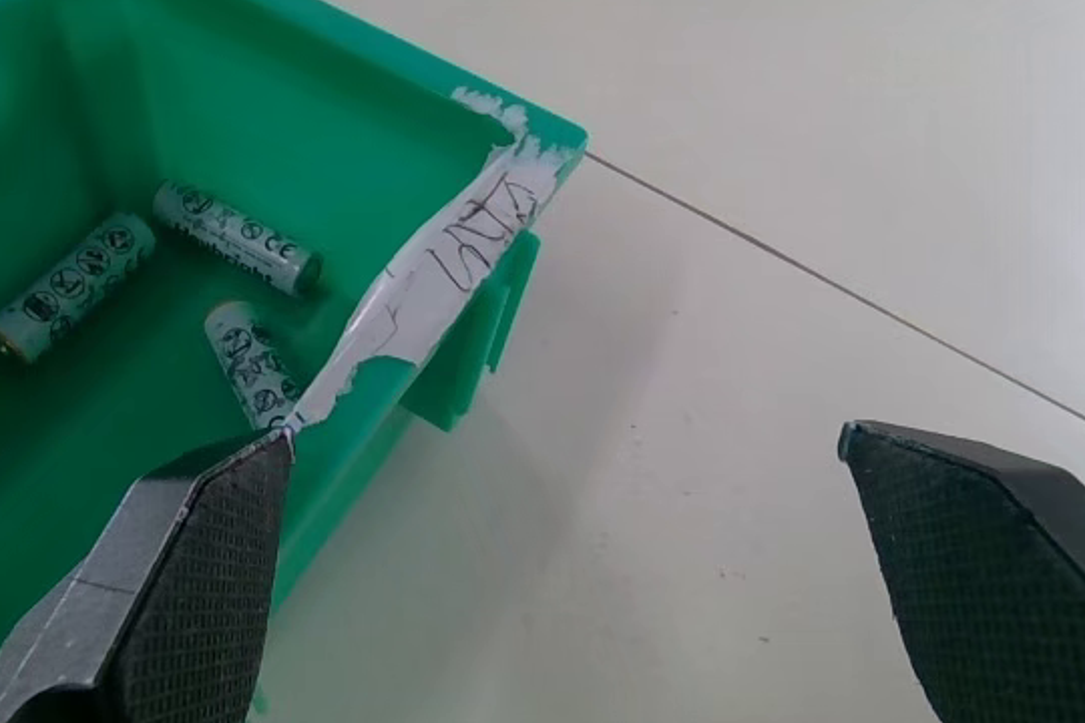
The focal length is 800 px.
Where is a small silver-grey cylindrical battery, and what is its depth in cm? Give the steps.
Pixel: (43, 314)
Endpoints: (2, 350), (146, 225)
Apparent size = sqrt((146 - 2)^2 + (350 - 225)^2) = 191 px
Actual size ≈ 5.3 cm
Distance = focal length * actual size / apparent size = 800 * 5.3 / 191 = 22.2 cm
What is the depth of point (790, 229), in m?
0.272
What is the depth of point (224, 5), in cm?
18.0
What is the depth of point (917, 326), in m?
0.257
